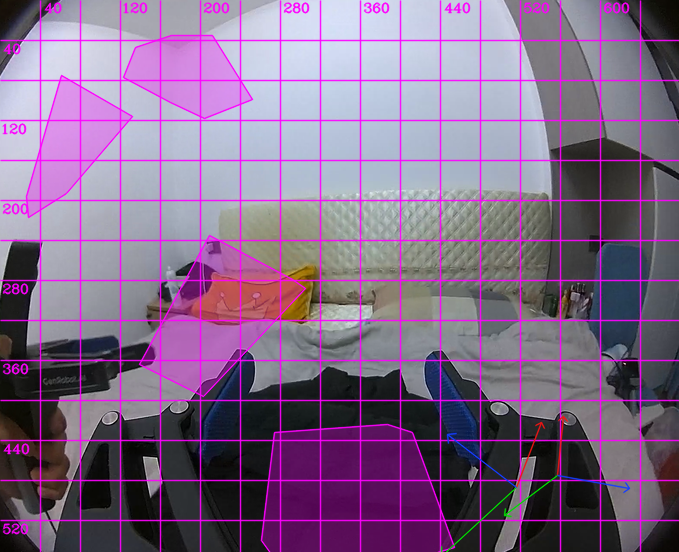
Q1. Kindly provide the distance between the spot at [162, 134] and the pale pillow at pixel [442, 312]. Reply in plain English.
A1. roughly 188.4 centimeters

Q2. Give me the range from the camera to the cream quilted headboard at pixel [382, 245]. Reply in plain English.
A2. Its depth is about 115.5 centimeters.

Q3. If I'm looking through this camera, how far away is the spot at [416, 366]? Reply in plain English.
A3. 66.6 centimeters or so.

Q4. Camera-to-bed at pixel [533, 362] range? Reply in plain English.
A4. Looks like 55.9 centimeters.

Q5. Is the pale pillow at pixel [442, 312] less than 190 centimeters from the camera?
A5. yes

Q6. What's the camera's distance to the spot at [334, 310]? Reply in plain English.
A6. It's 117.0 centimeters away.

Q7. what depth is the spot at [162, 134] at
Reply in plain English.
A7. Its depth is about 126.4 centimeters.

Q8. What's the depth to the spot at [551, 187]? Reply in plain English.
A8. 87.5 centimeters from the camera.

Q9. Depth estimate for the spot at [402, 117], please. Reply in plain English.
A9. The depth is 103.6 centimeters.

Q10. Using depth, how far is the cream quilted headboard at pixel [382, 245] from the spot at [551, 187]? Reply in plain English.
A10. Around 87.7 centimeters, point to point.

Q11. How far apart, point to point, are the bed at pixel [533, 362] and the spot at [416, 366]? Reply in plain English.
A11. About 34.5 centimeters, straight-line.

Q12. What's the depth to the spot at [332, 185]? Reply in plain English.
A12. 120.6 centimeters.

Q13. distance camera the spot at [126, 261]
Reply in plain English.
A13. Roughly 114.5 centimeters from the viewpoint.

